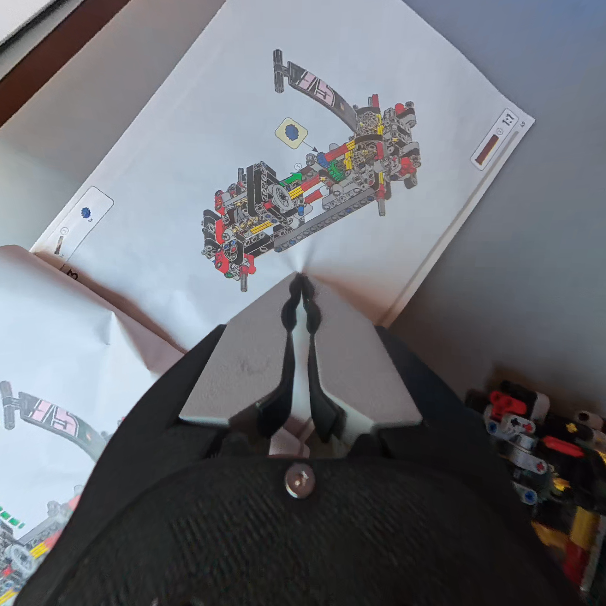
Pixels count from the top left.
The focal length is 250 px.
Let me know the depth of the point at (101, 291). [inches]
Somewhere near 5.7 inches.

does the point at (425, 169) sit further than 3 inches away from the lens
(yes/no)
Yes

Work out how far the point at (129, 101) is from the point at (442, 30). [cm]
About 20.5 centimetres.

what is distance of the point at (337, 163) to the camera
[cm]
It's 15.7 centimetres away.

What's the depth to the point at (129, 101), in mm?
Around 154 millimetres.

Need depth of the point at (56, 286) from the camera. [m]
It's 0.128 metres away.

